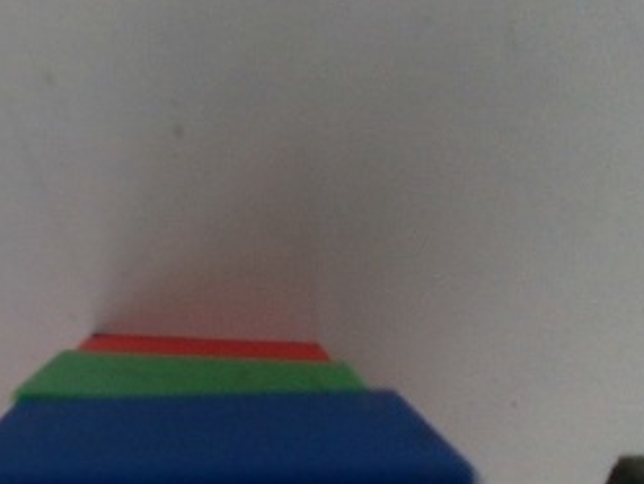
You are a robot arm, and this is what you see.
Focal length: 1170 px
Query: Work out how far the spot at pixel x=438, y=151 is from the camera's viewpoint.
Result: About 269 millimetres.
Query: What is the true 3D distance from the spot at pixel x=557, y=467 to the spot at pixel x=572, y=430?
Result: About 9 millimetres.
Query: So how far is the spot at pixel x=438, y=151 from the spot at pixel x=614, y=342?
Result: About 57 millimetres.
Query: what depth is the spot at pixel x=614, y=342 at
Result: About 271 millimetres.
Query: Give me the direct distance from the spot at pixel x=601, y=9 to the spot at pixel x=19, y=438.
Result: About 169 millimetres.
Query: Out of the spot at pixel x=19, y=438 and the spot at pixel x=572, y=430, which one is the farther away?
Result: The spot at pixel x=572, y=430.
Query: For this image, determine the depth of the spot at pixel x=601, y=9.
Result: About 273 millimetres.
